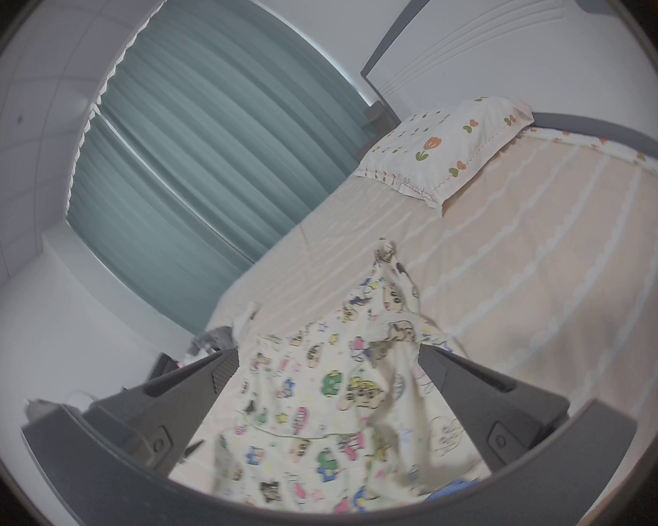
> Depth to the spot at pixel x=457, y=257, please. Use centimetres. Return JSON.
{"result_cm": 28.2}
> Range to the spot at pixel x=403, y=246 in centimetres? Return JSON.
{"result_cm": 39.5}
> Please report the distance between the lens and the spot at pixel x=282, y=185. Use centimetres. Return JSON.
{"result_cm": 143.8}
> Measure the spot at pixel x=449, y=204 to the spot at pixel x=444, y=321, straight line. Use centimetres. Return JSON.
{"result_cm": 26.5}
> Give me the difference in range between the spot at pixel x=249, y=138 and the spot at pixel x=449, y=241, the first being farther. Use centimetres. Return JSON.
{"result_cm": 90.6}
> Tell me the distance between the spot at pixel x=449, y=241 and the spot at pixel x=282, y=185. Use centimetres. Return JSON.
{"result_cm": 139.8}
